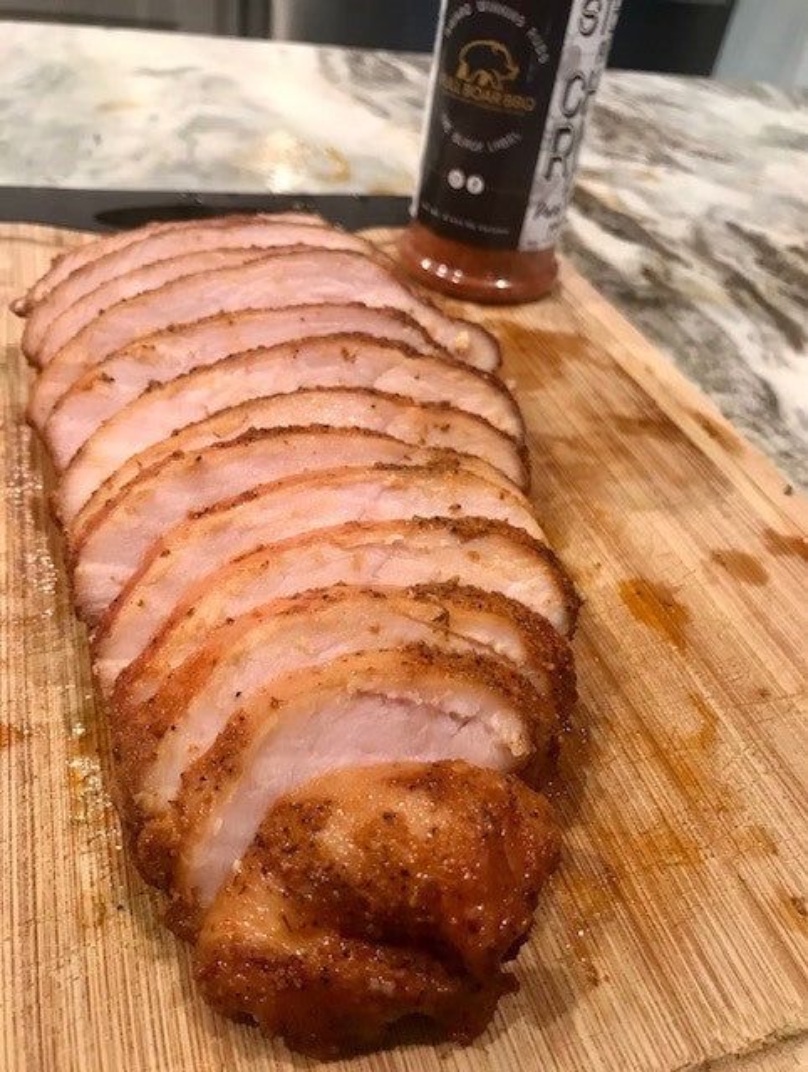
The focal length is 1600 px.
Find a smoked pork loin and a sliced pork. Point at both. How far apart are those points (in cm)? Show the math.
Smoked pork loin: at (309, 615), depth: about 37.1 cm
Sliced pork: at (329, 568), depth: about 39.0 cm
Offset in the image plane: about 1.1 cm
Depth offset = 39.0 - 37.1 = 1.9 cm
Total distance = sqrt(offset in the image plane^2 + depth offset^2) = sqrt(1.1^2 + 1.9^2) = 2.2 cm
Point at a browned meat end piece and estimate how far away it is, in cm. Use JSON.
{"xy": [381, 907], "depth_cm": 34.2}
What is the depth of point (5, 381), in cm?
52.2
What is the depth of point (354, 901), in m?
0.343
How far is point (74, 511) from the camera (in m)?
0.442
